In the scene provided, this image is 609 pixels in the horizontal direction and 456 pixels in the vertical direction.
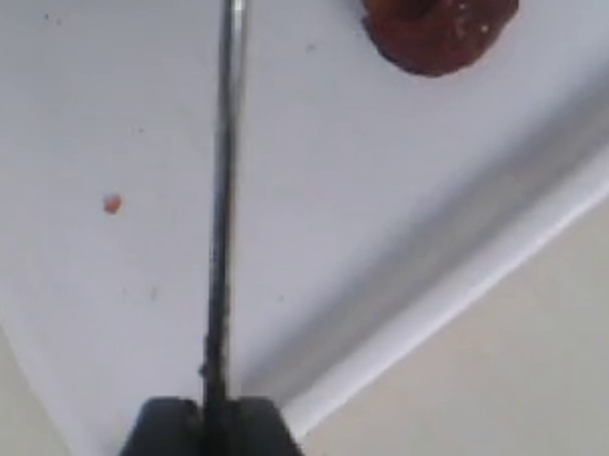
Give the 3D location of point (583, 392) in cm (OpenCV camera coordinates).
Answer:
(5.0, 3.0, 18.8)

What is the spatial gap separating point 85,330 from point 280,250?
0.055 m

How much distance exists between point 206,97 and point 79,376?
73 mm

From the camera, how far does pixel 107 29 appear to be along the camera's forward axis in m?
0.242

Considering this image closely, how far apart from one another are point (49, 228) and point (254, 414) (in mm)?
146

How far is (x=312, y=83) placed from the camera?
216 millimetres

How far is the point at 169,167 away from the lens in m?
0.230

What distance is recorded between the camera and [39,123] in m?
0.248

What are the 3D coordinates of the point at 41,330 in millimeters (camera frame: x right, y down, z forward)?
(-65, 25, 240)

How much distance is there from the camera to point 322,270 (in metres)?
0.211

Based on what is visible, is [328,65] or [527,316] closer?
[527,316]

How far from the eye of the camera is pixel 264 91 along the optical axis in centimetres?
22.1

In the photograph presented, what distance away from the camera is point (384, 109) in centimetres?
20.8

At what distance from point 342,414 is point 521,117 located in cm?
7.0

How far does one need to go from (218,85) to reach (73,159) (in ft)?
0.145

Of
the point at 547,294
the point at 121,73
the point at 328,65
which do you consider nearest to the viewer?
the point at 547,294

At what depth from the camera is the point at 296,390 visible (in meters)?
0.205

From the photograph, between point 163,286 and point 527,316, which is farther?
point 163,286

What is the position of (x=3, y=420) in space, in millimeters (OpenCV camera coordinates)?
(-76, 49, 246)

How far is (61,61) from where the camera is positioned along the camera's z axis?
0.247 metres

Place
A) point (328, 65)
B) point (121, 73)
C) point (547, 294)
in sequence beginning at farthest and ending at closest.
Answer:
point (121, 73)
point (328, 65)
point (547, 294)

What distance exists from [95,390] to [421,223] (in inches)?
3.43

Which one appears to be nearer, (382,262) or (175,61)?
(382,262)
